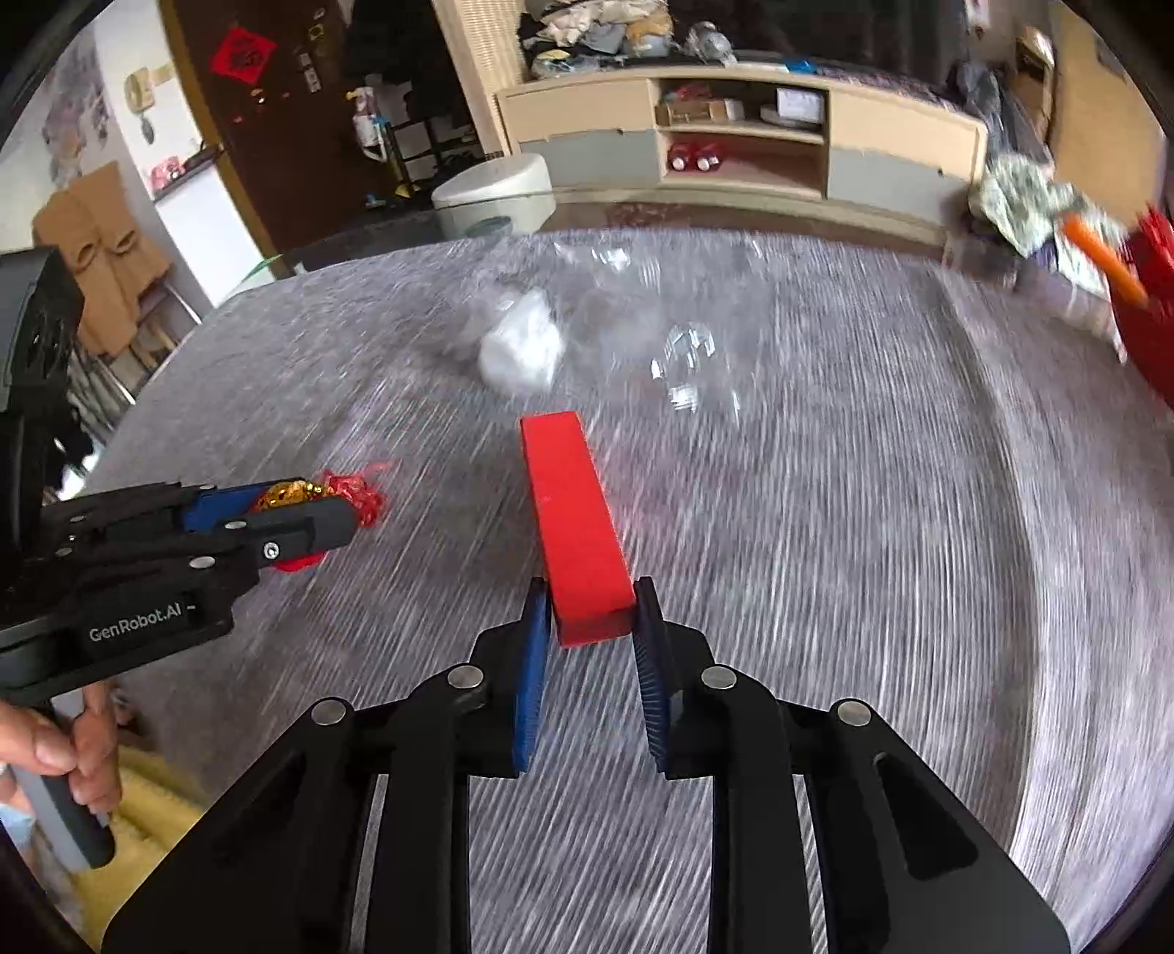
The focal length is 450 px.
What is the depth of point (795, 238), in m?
0.249
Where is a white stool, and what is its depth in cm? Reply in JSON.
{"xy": [470, 194], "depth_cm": 95.7}
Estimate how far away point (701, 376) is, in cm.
18.6
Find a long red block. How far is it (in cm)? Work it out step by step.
Position in the image: (588, 577)
Edge pixels: (539, 533), (611, 520)
Apparent size = √((611 − 539)² + (533 − 520)²) = 73 px
Physical size ≈ 2.0 cm
Distance from the camera = focal length × physical size ÷ apparent size = 450 × 2.0 ÷ 73 = 12.3 cm
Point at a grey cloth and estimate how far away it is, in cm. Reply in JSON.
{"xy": [910, 501], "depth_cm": 13.4}
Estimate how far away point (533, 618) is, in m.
0.095
